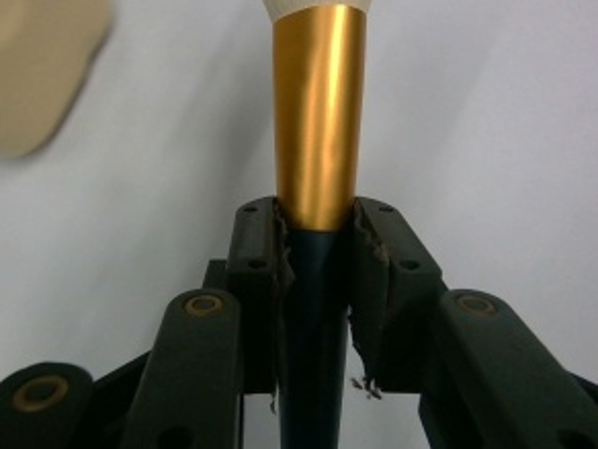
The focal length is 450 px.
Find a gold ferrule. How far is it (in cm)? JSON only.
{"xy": [318, 44], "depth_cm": 8.1}
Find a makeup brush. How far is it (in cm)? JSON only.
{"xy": [316, 3], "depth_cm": 7.8}
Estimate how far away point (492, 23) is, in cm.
16.3
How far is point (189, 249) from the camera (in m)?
0.168
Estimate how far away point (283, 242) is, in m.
0.091
